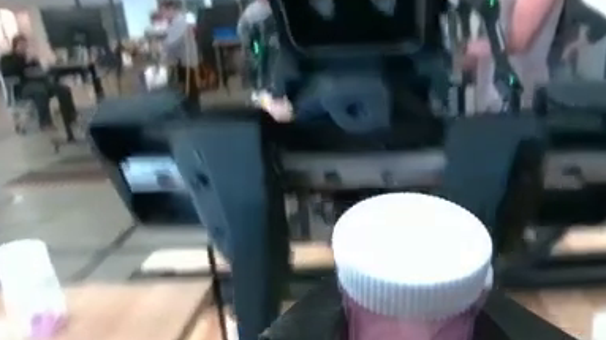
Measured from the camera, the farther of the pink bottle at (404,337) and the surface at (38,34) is the surface at (38,34).
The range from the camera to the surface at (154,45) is 5.1 m.
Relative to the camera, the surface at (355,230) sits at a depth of 0.1 m.
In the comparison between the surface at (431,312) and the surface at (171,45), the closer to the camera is the surface at (431,312).
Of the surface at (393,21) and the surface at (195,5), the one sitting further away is the surface at (195,5).
